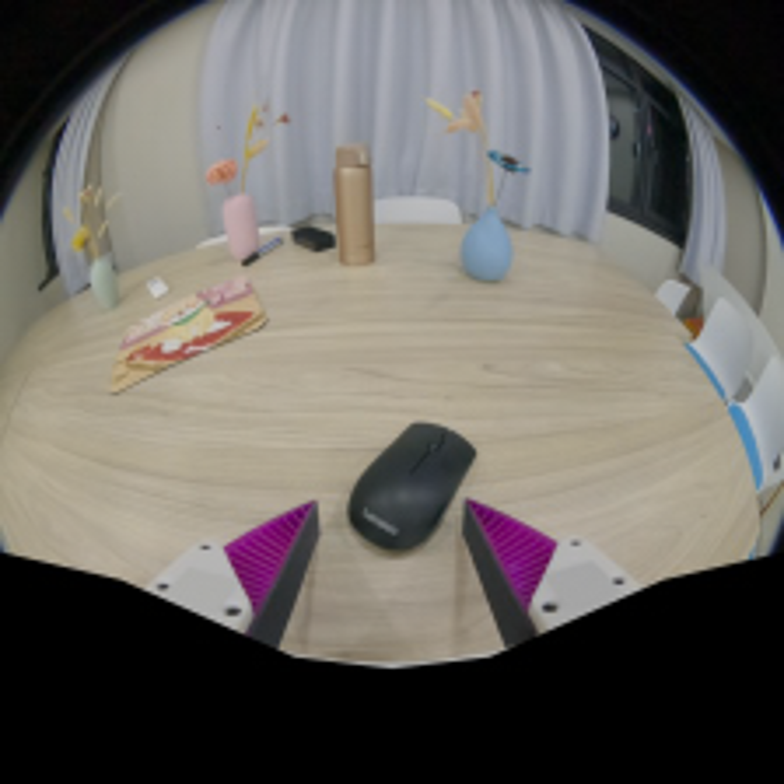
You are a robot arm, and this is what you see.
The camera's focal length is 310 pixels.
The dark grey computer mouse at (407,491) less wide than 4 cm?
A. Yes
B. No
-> B
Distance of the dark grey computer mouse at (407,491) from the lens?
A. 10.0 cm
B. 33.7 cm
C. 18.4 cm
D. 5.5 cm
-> C
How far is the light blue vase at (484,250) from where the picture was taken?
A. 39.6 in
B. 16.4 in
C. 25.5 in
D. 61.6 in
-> B
